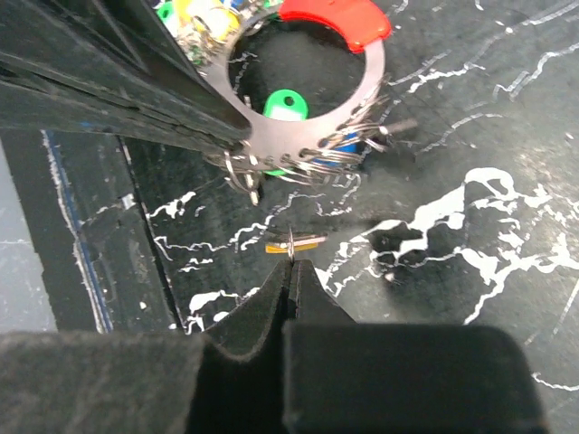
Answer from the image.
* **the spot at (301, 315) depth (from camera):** 8.8 centimetres
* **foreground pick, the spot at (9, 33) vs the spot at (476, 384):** the spot at (476, 384)
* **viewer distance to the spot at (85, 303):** 30.8 centimetres
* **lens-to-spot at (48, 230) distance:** 32.3 centimetres
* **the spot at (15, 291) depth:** 35.0 centimetres
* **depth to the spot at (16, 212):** 34.2 centimetres
